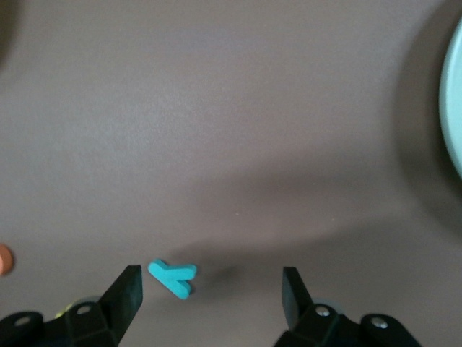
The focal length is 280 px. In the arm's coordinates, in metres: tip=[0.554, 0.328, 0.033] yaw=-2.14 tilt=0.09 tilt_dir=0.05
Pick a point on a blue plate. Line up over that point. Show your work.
Blue plate: pixel (450, 108)
Spot straight below the gripper: (220, 254)
Offset right in the image: about 0.139 m
Offset up in the image: about 0.097 m
Image right, in the arm's axes = (cos(yaw), sin(yaw)) = (cos(-2.14), sin(-2.14)) = (-0.539, -0.842)
Image up, in the arm's axes = (-sin(yaw), cos(yaw)) = (0.842, -0.539)
Move = offset right * image right + offset up * image up = 0.139 * (-0.539, -0.842) + 0.097 * (0.842, -0.539) = (0.007, -0.169) m
New position = tip + move = (0.554, 0.328) + (0.007, -0.169) = (0.561, 0.159) m
Distance to move = sqrt(0.007^2 + (-0.169)^2) = 0.169 m
Lined up before moving (within 0.02 m)? 0.169 >= 0.02, so no
